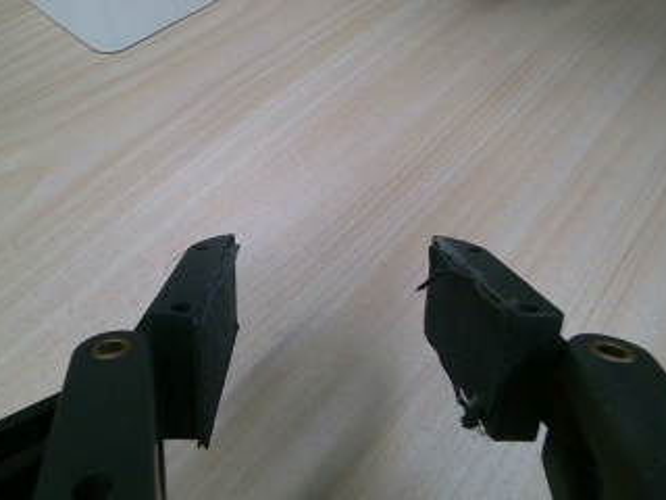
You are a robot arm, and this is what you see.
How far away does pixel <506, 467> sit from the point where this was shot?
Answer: 11.5 centimetres
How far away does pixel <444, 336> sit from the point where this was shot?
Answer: 9.6 centimetres
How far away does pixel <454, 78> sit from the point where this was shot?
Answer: 19.1 centimetres
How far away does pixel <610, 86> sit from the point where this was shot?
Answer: 19.9 centimetres
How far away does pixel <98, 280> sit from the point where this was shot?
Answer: 12.6 centimetres
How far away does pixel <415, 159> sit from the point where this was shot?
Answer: 16.5 centimetres
